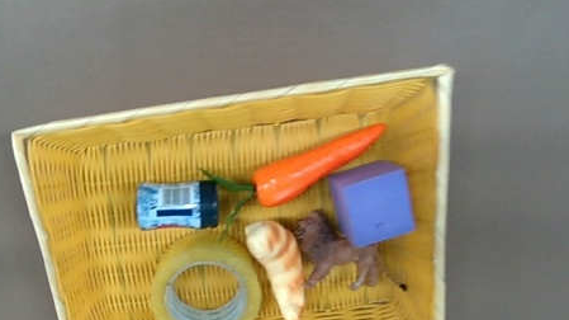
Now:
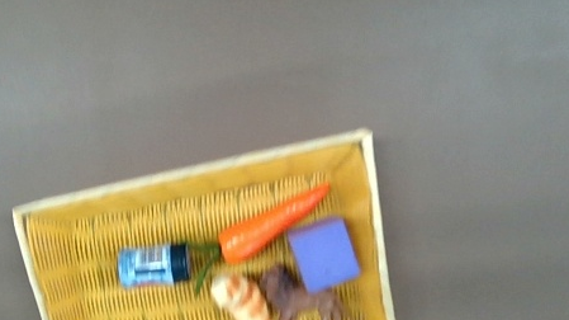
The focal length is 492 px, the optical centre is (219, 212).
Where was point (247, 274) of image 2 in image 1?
[279, 220]
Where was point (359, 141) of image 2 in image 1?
[435, 78]
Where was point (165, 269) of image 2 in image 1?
[192, 213]
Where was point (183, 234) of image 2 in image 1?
[210, 170]
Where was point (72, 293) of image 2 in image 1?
[78, 231]
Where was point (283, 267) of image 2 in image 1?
[322, 215]
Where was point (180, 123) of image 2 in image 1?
[217, 37]
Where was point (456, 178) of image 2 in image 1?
[525, 127]
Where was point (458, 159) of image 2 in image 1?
[531, 106]
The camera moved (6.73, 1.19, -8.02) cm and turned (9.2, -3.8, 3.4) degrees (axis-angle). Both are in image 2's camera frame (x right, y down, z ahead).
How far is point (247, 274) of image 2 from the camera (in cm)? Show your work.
In image 1: (279, 220)
Lens distortion: small
Corrected for the turn = (279, 220) rotated by (-9.2, 3.8, -3.4) degrees = (316, 296)
Shift in x = 316 − 247 = 69 px
Pixels from centre = 316 − 219 = 97 px
Depth = (focal length × move right − pixels from centre × move ahead) / shift = (492 × 6.73 − 97 × (-8.02)) / 69 = (3311.16 − (-777.94)) / 69 = 4089.1 / 69 = 59.3 cm
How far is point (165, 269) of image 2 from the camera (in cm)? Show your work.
In image 1: (192, 213)
Lens distortion: small
Corrected for the turn = (192, 213) rotated by (-9.2, 3.8, -3.4) degrees = (227, 293)
Shift in x = 227 − 165 = 62 px
Pixels from centre = 227 − 219 = 8 px
Depth = (focal length × move right − pixels from centre × move ahead) / shift = (492 × 6.73 − 8 × (-8.02)) / 62 = (3311.16 − (-64.16)) / 62 = 3375.32 / 62 = 54.4 cm
